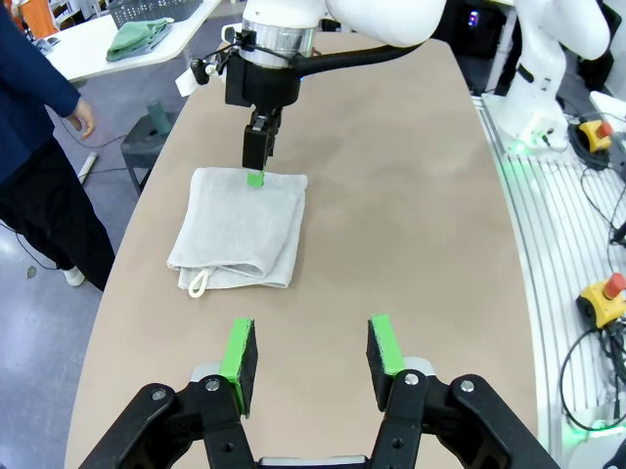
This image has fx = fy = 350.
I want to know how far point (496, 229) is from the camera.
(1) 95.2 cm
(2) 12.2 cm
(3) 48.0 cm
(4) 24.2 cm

3

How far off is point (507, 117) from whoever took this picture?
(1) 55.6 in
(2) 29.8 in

2

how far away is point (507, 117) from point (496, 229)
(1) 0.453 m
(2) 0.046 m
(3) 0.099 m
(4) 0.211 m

1

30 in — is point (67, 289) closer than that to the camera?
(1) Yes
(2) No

2

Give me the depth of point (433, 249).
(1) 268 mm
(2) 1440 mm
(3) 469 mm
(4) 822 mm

3

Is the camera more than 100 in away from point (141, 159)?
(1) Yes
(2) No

2

